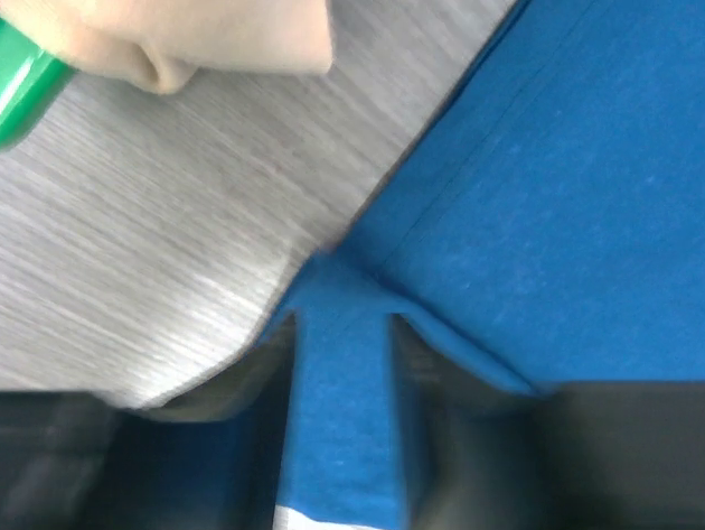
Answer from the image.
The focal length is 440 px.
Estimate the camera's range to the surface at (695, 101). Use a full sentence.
The surface at (695, 101) has a depth from the camera of 175mm.
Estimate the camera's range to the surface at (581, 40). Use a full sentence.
The surface at (581, 40) has a depth from the camera of 158mm.
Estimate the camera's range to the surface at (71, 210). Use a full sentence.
The surface at (71, 210) has a depth from the camera of 149mm.
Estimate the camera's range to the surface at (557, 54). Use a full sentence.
The surface at (557, 54) has a depth from the camera of 158mm.
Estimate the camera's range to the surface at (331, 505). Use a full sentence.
The surface at (331, 505) has a depth from the camera of 225mm.
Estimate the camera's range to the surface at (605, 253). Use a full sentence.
The surface at (605, 253) has a depth from the camera of 196mm.
